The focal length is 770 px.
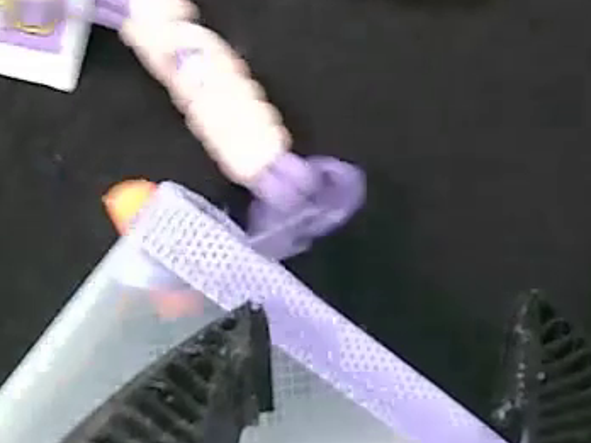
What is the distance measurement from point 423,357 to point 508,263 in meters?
0.031

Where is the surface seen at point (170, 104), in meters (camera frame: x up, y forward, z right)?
(0.028, 0.183, -0.029)

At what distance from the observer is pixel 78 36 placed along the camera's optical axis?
177 millimetres

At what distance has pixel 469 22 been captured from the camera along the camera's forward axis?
18.9 cm

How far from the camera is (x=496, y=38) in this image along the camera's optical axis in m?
0.189

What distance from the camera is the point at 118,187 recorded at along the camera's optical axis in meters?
0.180

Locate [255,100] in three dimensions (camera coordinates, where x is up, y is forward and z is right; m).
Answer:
(0.027, 0.170, -0.009)

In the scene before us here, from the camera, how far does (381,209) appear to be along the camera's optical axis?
18.4cm

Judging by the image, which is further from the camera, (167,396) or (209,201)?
(209,201)

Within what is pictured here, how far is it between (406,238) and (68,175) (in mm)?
81

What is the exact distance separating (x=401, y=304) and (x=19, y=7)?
110mm

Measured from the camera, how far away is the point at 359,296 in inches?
7.16

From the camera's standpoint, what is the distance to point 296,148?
0.184 m

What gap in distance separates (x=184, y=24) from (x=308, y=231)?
53 mm

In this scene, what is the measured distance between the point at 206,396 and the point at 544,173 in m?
0.112

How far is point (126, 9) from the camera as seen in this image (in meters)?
0.173

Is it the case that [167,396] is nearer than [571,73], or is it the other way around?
[167,396]

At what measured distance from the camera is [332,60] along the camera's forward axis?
18.6 cm

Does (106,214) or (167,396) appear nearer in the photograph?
(167,396)

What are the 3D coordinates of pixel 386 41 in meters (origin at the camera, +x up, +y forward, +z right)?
(0.044, 0.187, 0.022)

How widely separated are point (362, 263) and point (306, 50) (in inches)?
2.10
